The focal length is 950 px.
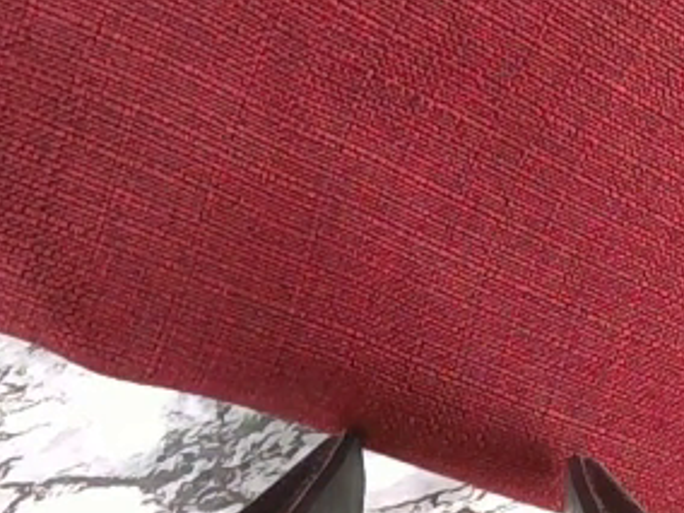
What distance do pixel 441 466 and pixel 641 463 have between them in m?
0.039

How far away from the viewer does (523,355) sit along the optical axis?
160mm

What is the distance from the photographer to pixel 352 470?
140 millimetres

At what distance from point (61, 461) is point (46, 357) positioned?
0.019 meters

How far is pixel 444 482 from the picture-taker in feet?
0.560

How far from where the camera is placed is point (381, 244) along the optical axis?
0.151 meters

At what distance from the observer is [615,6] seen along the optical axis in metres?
0.139

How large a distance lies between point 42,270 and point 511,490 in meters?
0.089

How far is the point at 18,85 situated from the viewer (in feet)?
0.450

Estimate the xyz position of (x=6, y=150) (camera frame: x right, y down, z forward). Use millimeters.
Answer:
(-45, -14, 140)

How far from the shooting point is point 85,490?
0.164 metres

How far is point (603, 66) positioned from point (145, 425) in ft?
0.305

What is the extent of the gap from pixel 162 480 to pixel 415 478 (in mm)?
44

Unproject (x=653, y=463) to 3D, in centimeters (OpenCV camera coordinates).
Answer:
(6.0, 4.0, 17.2)

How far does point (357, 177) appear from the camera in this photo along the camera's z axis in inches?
5.79

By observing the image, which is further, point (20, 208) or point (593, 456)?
point (593, 456)

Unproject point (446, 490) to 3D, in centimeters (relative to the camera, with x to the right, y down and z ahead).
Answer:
(1.9, 4.3, 17.1)

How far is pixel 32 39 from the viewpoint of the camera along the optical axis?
13.5 centimetres

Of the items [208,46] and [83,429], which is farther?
[83,429]

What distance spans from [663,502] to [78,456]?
0.356 ft
